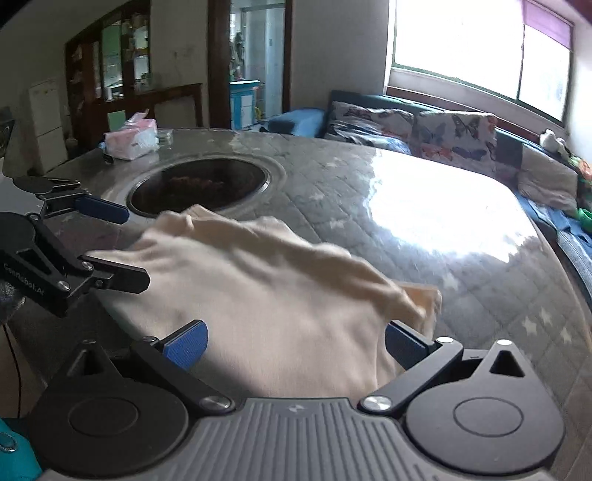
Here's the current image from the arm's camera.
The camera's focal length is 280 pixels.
Question: Which one is farther, camera-wise: the spot at pixel x=228, y=388 or the spot at pixel x=455, y=223?
Answer: The spot at pixel x=455, y=223

Question: which one is more distant the spot at pixel x=161, y=93 or the spot at pixel x=473, y=329
Answer: The spot at pixel x=161, y=93

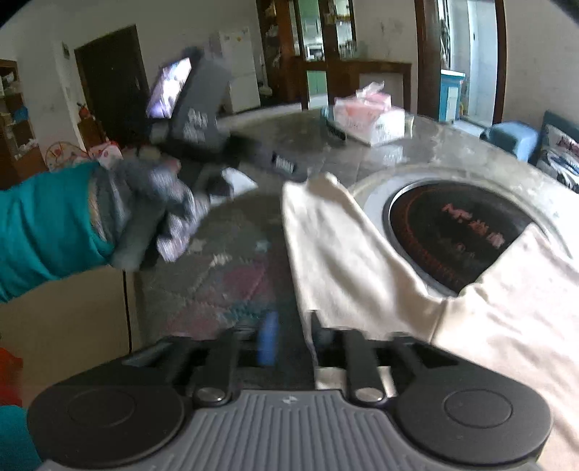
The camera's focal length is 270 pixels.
Question: Which one is farther, camera-wise: the spot at pixel x=476, y=151 or the spot at pixel x=322, y=21?
Answer: The spot at pixel x=322, y=21

Question: which one is more distant the spot at pixel x=137, y=377 or the spot at pixel x=306, y=315
Answer: The spot at pixel x=306, y=315

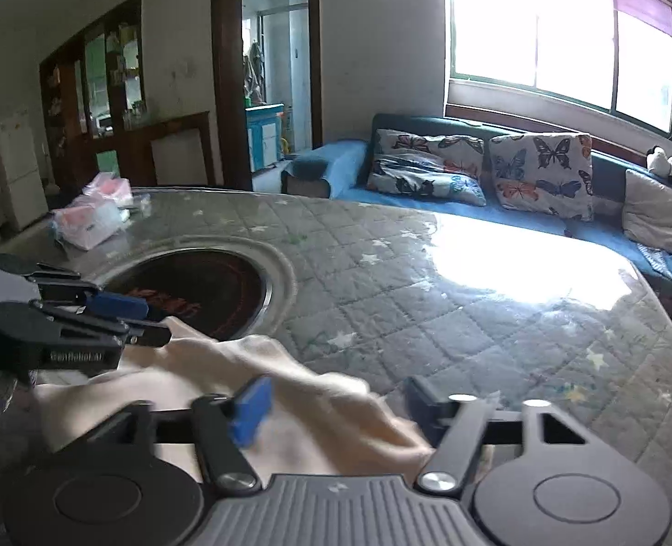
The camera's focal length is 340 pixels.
Question: Which one is farther, camera-wise: the spot at pixel x=626, y=323 or the spot at pixel x=485, y=123?
Answer: The spot at pixel x=485, y=123

Question: which one is more distant the spot at pixel x=524, y=155 or the spot at pixel x=525, y=37
Answer: The spot at pixel x=525, y=37

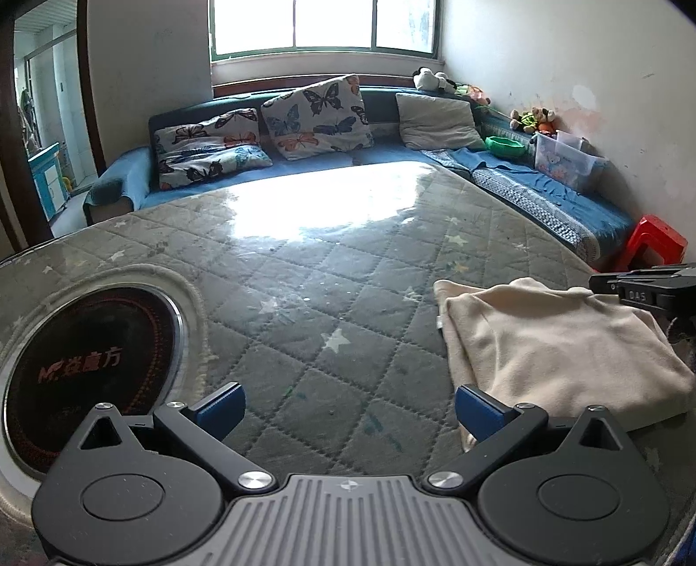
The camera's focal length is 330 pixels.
Question: Which one is farther, camera-wise: the spot at pixel x=113, y=303 or the spot at pixel x=541, y=163?
Answer: The spot at pixel x=541, y=163

Question: which one is more distant the spot at pixel x=527, y=84 or the spot at pixel x=191, y=49
Answer: The spot at pixel x=527, y=84

